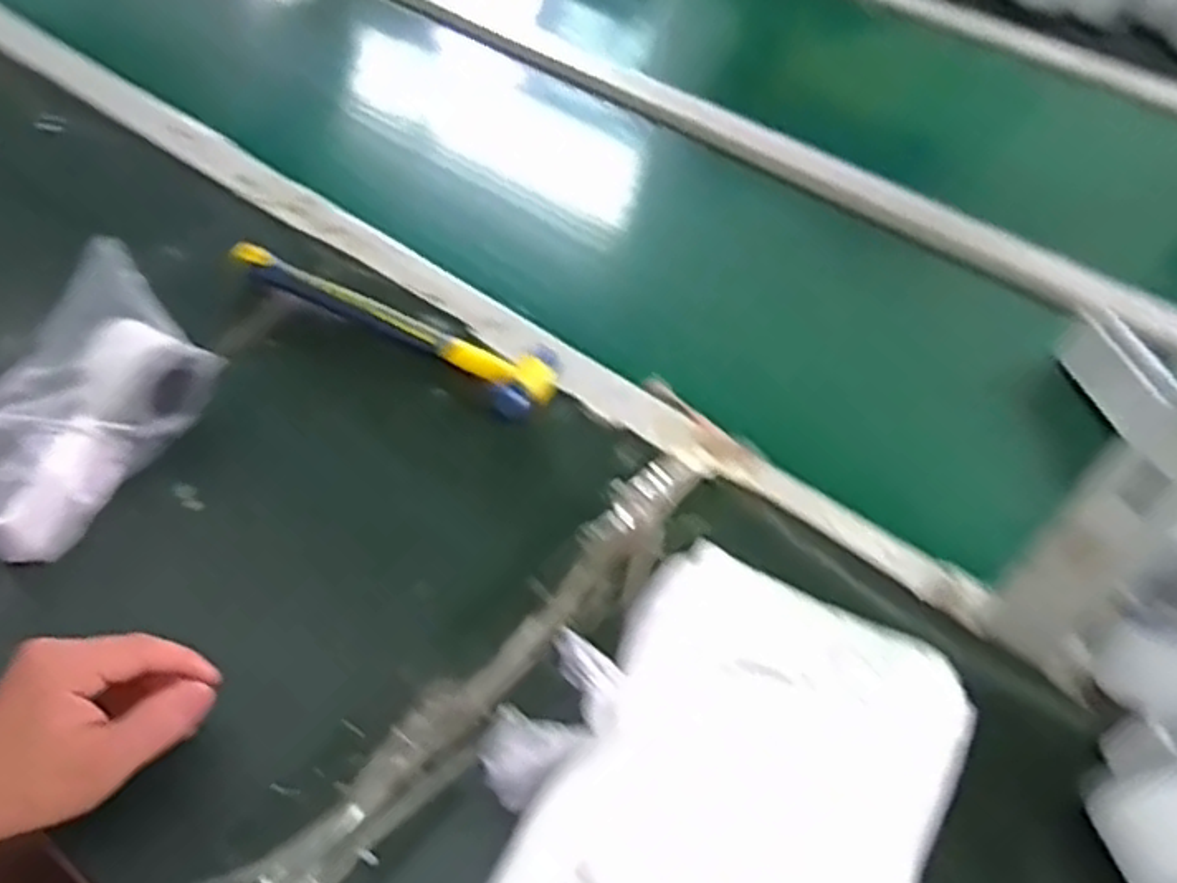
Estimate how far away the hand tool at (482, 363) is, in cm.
66.7
